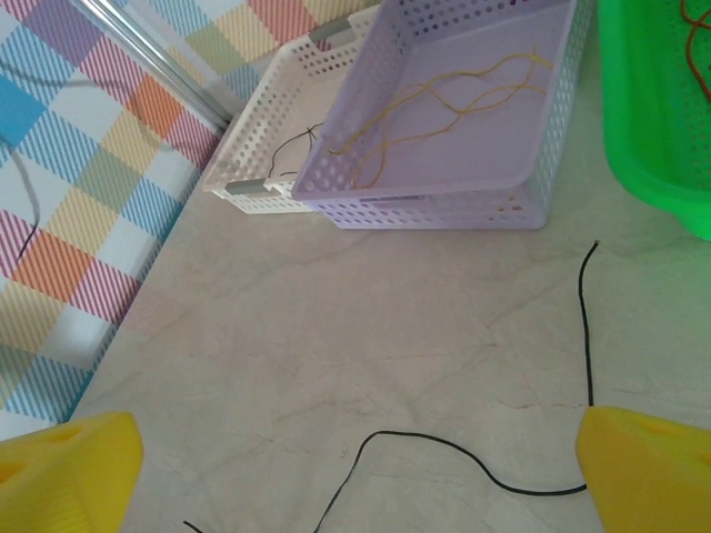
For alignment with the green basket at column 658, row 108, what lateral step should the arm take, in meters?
It's 0.248 meters to the right.
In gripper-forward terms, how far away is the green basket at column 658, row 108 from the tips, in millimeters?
That'd be 307 millimeters.
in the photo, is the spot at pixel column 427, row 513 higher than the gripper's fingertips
No.
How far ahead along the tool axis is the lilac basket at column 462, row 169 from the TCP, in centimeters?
About 39.1 centimeters.
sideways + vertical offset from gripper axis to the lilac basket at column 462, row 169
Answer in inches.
Aligning the claw with the lilac basket at column 462, row 169 in the tool frame takes 4.5 inches to the right and 1.5 inches down.
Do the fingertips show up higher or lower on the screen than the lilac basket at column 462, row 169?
The fingertips are lower in the 2D image.
